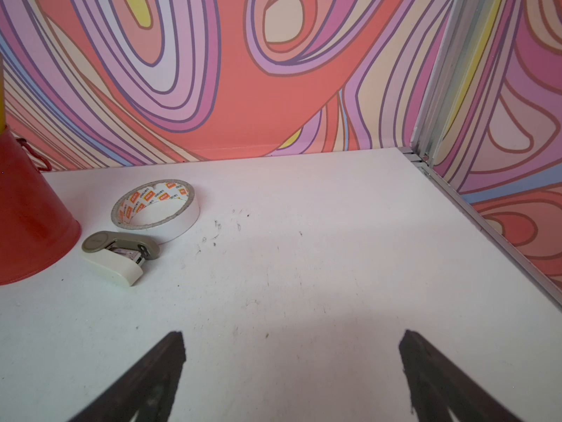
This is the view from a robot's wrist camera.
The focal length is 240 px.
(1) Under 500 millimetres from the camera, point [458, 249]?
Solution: Yes.
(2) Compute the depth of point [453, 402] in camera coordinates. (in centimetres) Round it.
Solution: Roughly 6 centimetres.
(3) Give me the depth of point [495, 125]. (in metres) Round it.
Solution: Roughly 0.32 metres.
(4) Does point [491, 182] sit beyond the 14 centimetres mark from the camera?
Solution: Yes.
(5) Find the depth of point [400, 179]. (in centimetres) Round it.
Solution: Roughly 34 centimetres.
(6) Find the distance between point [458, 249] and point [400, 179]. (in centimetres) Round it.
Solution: Roughly 13 centimetres.
